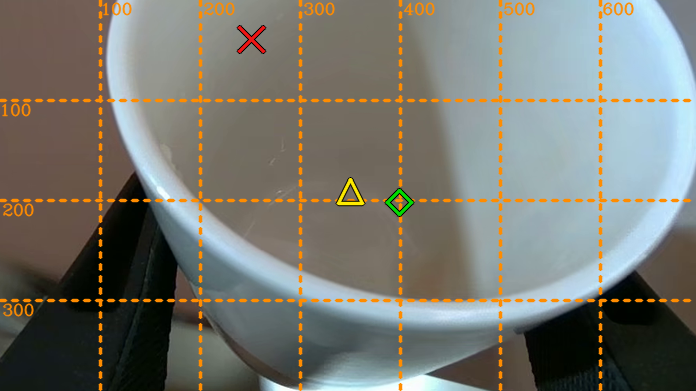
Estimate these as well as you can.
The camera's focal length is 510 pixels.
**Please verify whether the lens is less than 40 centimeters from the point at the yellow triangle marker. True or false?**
True.

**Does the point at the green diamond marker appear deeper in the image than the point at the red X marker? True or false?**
True.

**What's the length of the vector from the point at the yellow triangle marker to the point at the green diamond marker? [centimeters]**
1.7

